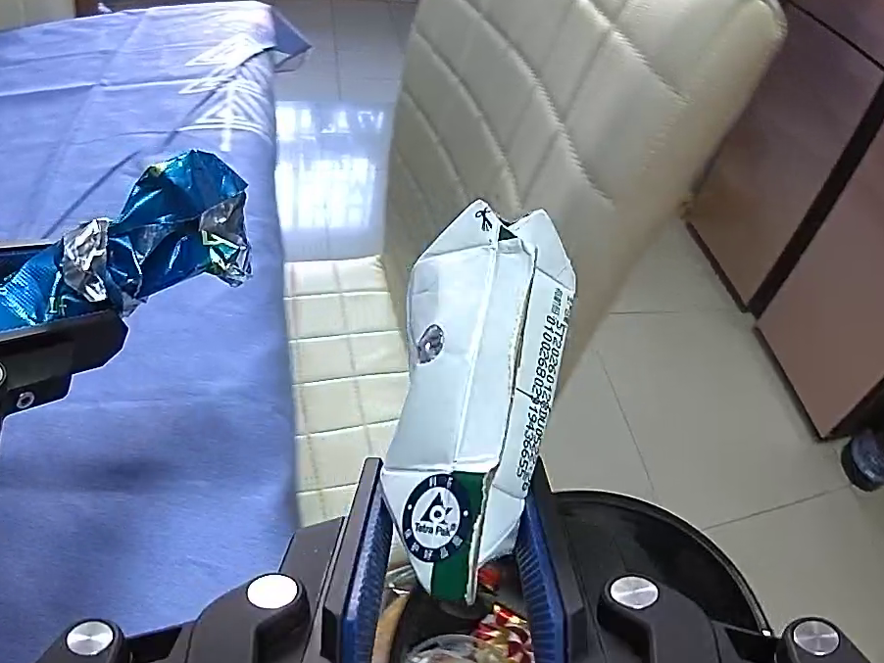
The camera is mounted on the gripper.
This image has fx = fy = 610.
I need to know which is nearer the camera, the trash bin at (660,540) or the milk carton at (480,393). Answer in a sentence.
In the comparison between the trash bin at (660,540) and the milk carton at (480,393), the closer to the camera is the milk carton.
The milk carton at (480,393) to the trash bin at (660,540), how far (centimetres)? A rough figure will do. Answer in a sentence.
The actual distance between the milk carton at (480,393) and the trash bin at (660,540) is close to 29 cm.
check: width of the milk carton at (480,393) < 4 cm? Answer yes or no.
Yes
